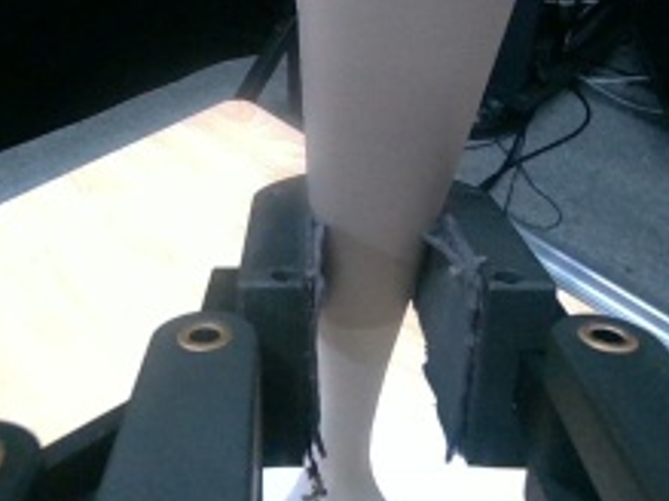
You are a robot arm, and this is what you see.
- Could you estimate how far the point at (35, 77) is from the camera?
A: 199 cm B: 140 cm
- B: 140 cm
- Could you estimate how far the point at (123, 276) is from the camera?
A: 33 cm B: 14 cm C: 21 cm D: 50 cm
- D: 50 cm
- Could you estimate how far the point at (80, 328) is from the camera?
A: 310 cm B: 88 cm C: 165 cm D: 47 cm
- D: 47 cm
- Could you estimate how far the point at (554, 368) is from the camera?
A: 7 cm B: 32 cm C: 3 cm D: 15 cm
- A: 7 cm
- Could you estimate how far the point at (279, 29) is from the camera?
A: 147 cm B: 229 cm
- A: 147 cm
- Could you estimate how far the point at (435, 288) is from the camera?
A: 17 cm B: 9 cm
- B: 9 cm
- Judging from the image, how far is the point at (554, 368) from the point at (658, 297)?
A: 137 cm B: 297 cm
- A: 137 cm
